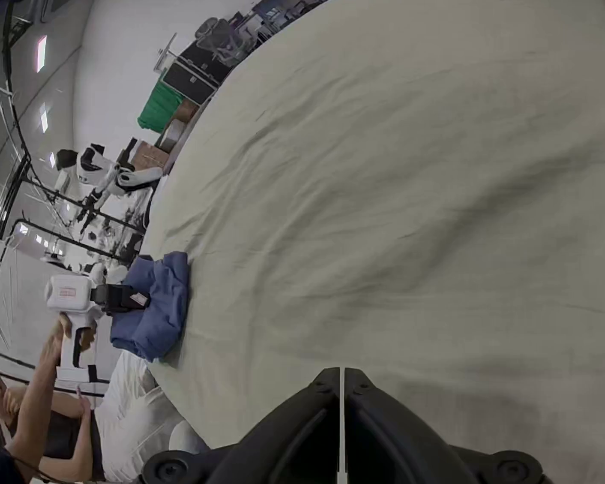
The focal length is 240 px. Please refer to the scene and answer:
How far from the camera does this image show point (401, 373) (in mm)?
116

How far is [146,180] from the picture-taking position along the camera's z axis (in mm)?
2165

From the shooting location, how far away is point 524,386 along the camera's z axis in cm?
6.8

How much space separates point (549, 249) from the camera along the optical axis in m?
0.08

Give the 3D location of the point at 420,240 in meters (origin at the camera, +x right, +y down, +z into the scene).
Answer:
(0.072, -0.002, 0.138)

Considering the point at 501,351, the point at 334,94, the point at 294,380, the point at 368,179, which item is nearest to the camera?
the point at 501,351

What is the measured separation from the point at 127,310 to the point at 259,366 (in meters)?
0.36

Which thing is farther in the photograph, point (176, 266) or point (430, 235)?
point (176, 266)

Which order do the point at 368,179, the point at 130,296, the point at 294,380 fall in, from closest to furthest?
the point at 294,380 < the point at 368,179 < the point at 130,296

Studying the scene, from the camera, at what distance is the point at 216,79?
4.22 meters

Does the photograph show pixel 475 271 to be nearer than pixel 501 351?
No

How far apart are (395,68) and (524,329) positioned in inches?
11.20

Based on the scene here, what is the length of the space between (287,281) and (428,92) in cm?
21.5

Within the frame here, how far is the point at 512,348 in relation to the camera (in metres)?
0.08

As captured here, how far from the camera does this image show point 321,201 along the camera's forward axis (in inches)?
8.41

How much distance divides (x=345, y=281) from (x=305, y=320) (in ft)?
0.14

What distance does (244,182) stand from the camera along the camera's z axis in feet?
1.11

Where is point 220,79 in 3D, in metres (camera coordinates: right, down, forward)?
(-1.822, -3.404, 4.305)

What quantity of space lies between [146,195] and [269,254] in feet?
11.44

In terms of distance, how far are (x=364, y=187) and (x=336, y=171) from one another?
3.9cm

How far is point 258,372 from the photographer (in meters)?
0.19

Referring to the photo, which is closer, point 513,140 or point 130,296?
point 513,140

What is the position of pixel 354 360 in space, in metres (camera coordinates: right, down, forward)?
(0.031, 0.074, 0.138)
